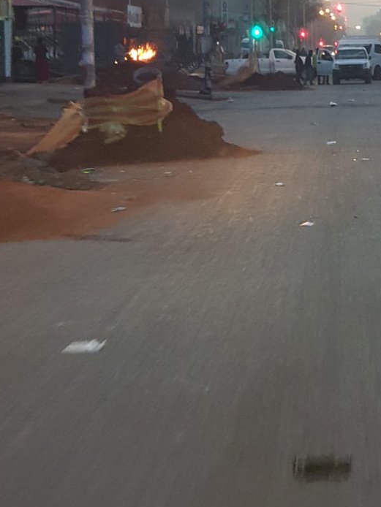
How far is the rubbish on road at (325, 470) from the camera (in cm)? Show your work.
Edge pixels: (292, 470), (352, 466)
Physical size ≈ 23.6 cm
Size in pixels = √((352 - 292)² + (470 - 466)²) = 60 px
Focal length ≈ 1130 px
Distance from the camera = focal length · physical size / size in pixels = 1130 · 23.6 / 60 = 444.5 cm
